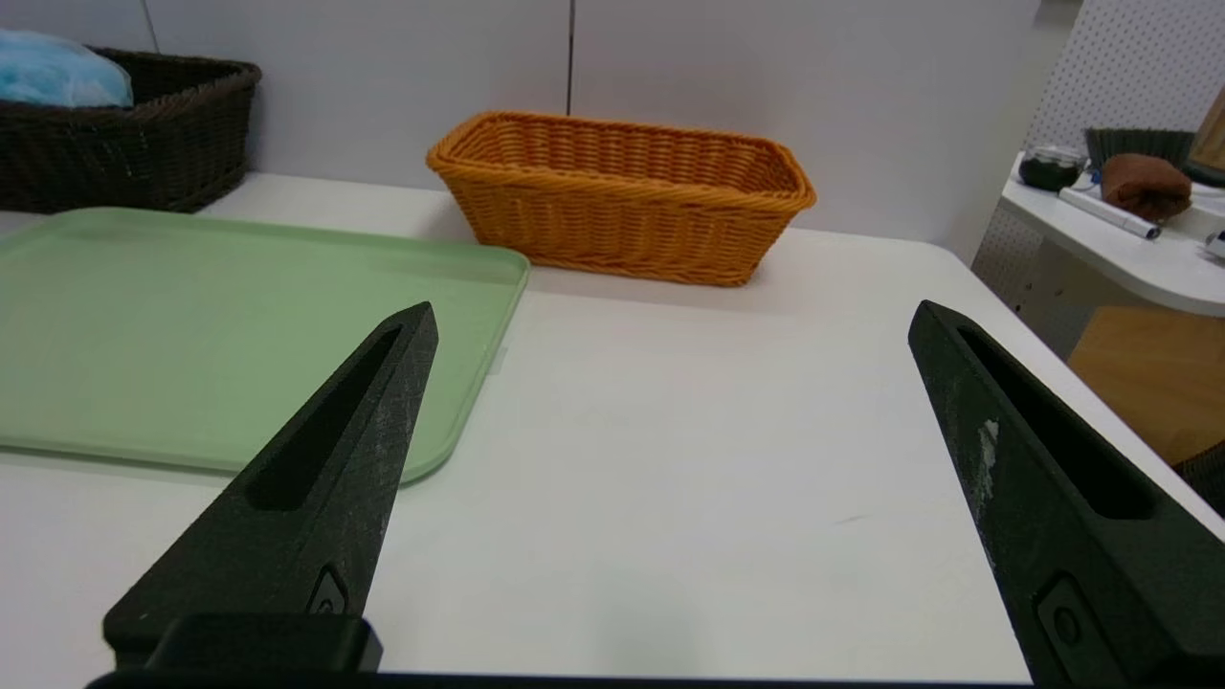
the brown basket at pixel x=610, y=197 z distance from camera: 444 mm
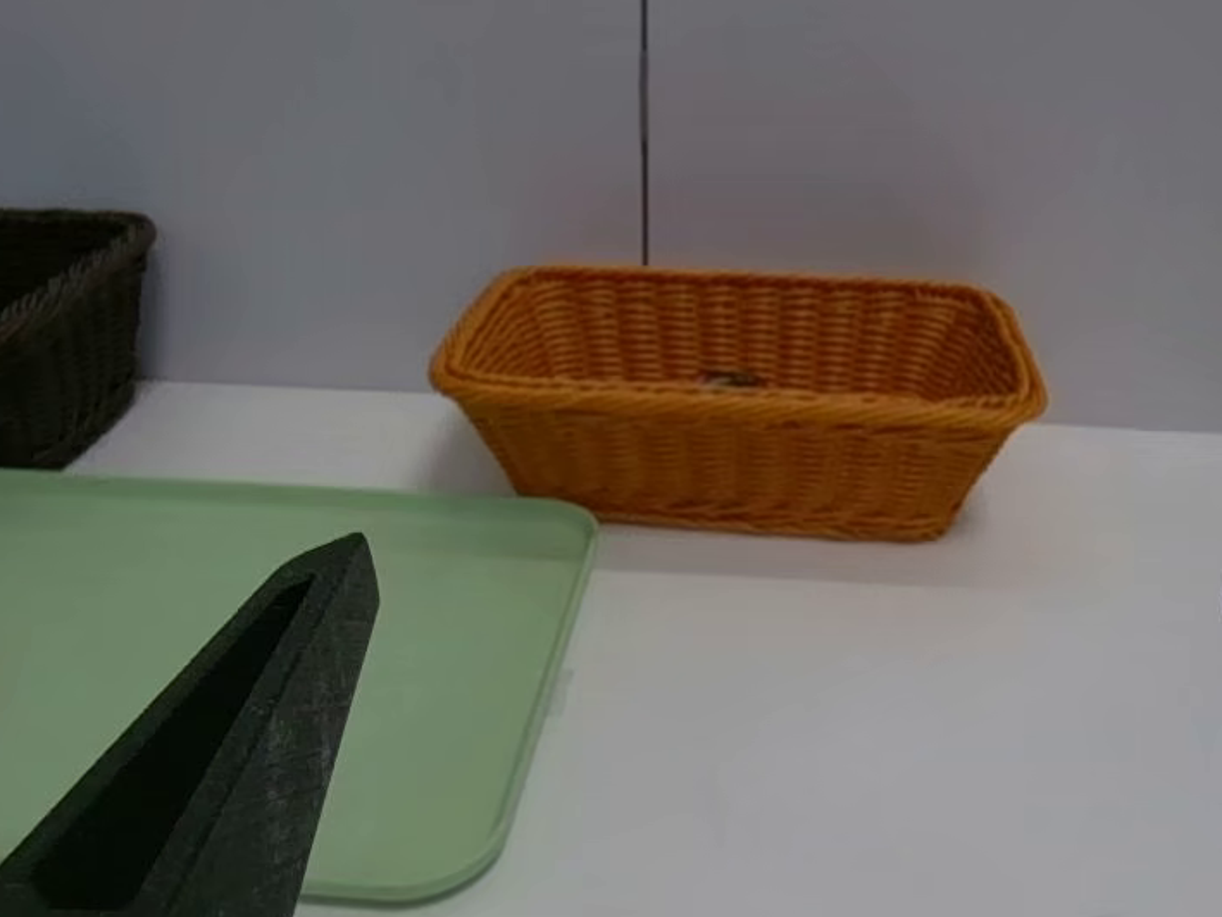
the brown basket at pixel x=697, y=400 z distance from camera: 501 mm
